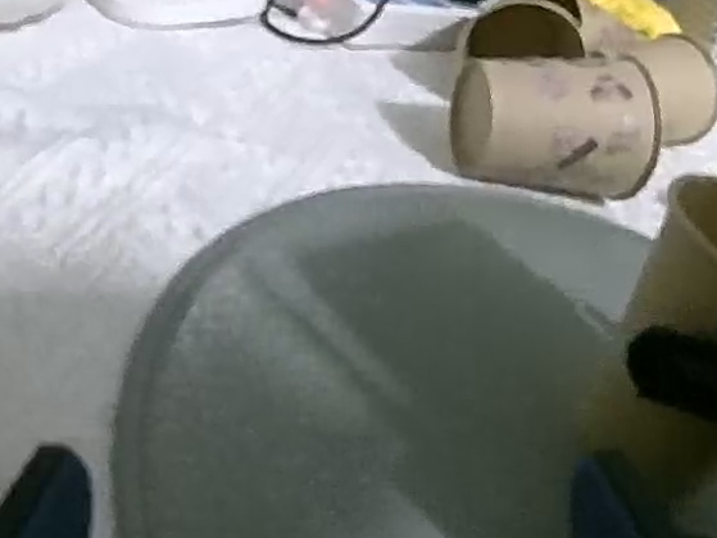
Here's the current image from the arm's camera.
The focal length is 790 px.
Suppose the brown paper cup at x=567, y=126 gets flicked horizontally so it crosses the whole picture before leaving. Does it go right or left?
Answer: Left
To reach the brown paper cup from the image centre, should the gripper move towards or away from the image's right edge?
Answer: Towards
